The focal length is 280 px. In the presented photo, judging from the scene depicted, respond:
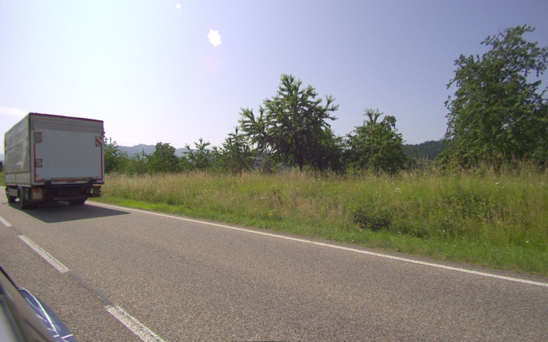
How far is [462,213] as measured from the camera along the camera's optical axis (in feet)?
23.0

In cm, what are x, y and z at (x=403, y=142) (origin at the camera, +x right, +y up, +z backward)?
(790, 159, -1679)

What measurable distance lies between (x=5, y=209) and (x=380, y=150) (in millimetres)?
19580

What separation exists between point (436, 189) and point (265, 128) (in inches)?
532

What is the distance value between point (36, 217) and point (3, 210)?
13.7ft

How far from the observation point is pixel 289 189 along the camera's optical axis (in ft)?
36.3

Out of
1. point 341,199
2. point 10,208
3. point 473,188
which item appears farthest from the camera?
point 10,208

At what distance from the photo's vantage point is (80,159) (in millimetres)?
10581

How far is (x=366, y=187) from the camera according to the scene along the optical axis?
9.99m

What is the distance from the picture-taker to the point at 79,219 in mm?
9743

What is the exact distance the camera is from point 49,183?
32.4 feet

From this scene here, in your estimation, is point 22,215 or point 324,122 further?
point 324,122

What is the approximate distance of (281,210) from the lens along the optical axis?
9.20 meters

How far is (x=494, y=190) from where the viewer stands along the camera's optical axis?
7.46 metres

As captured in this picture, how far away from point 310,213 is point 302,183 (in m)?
3.34

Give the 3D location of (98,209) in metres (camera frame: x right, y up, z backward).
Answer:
(-7.54, -1.69, -12.58)

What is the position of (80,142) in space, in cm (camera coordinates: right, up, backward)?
(-702, 101, -1058)

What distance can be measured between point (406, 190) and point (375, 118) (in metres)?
10.3

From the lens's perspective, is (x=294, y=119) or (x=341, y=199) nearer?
(x=341, y=199)

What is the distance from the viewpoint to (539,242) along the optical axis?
5863mm

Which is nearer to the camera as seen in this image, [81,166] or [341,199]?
[341,199]

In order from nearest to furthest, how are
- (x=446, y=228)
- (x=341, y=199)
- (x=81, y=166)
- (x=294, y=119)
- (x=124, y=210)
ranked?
(x=446, y=228), (x=341, y=199), (x=81, y=166), (x=124, y=210), (x=294, y=119)

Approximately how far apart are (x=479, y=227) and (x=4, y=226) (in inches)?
509
